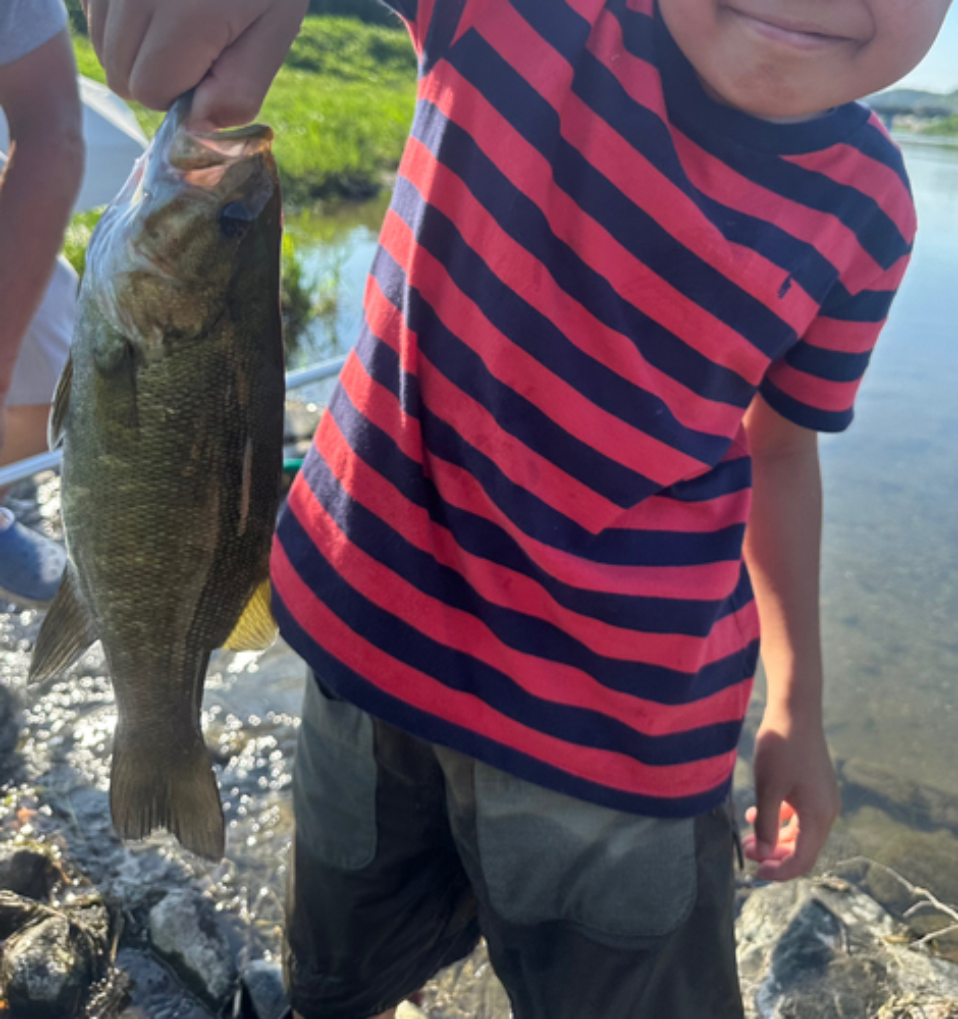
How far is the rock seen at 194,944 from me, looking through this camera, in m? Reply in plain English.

From the lens, the rock seen at 194,944 is about 1.24 metres away.

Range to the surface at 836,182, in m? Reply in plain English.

Along the camera's viewing axis, the surface at 836,182 is 0.85 metres out.

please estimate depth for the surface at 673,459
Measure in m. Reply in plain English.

The scene depth at the surface at 673,459 is 0.84 metres.

